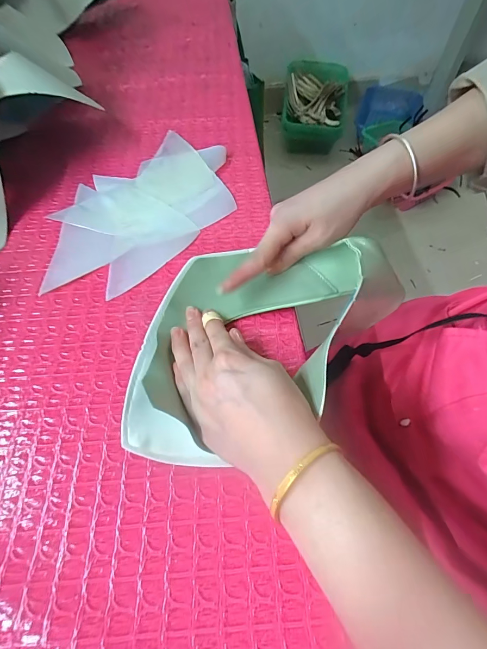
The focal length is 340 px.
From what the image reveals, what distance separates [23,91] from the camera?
324 mm

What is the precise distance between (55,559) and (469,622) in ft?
0.714

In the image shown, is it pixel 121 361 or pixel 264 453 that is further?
pixel 121 361

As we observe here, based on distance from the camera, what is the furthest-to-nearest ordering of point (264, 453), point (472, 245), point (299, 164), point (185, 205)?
point (299, 164)
point (472, 245)
point (185, 205)
point (264, 453)

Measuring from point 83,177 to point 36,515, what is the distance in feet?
1.103

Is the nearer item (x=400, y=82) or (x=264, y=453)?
(x=264, y=453)

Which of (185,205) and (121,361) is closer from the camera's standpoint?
(121,361)

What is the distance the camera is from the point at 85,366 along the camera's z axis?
272 millimetres

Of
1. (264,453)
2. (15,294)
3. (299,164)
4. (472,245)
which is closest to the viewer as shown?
(264,453)

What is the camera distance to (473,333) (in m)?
0.320

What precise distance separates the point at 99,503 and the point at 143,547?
4.1cm

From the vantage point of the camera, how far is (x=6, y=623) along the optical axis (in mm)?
191

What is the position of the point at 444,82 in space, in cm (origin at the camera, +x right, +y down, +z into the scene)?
(88.9, -107.1, 151.4)

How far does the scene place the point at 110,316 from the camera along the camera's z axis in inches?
11.56

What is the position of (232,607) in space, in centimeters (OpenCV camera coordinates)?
(-0.6, 16.3, 19.7)

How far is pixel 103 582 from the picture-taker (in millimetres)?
203

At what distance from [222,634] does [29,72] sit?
50.0 cm

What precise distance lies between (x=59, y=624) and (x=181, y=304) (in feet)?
0.701

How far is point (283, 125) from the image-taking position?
1.489 m

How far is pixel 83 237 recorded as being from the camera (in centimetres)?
33.4

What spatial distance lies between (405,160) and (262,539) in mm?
290

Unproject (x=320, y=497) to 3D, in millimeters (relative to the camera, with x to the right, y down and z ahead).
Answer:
(38, 86, 170)

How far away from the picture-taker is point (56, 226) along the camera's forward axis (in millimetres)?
344
